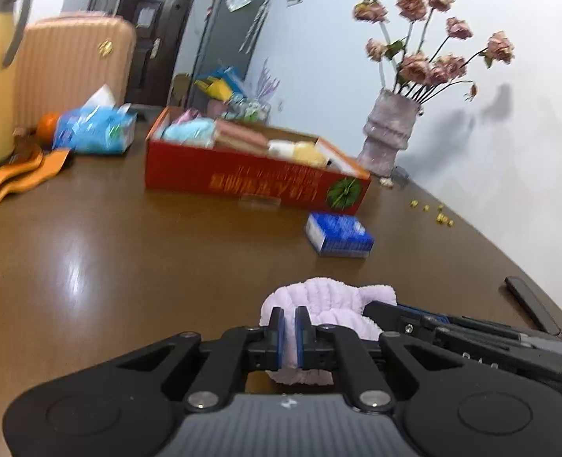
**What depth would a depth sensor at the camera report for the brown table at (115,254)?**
241 millimeters.

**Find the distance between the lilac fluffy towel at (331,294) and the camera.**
179 millimeters.

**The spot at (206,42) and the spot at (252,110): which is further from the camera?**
The spot at (206,42).

